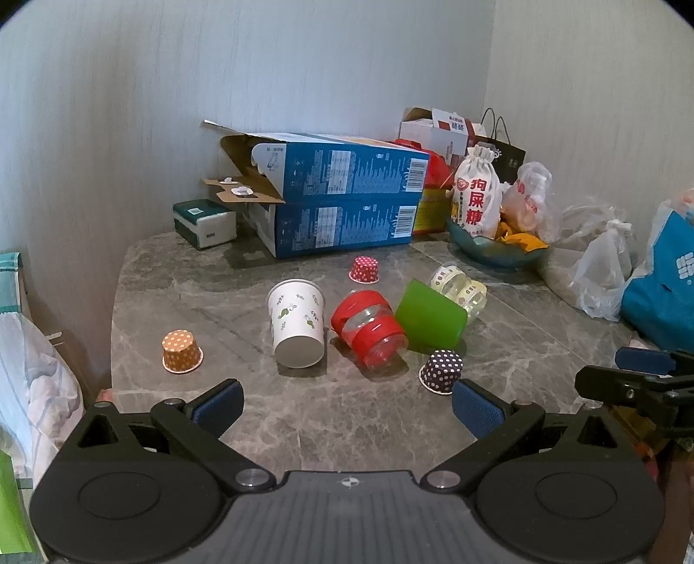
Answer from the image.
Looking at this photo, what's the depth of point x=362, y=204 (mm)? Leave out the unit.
574
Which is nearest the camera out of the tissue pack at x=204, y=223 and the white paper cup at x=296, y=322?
white paper cup
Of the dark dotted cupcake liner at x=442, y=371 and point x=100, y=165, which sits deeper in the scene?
point x=100, y=165
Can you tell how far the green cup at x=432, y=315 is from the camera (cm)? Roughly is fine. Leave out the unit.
36
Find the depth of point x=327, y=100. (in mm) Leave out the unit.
673
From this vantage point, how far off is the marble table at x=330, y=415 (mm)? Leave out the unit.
295
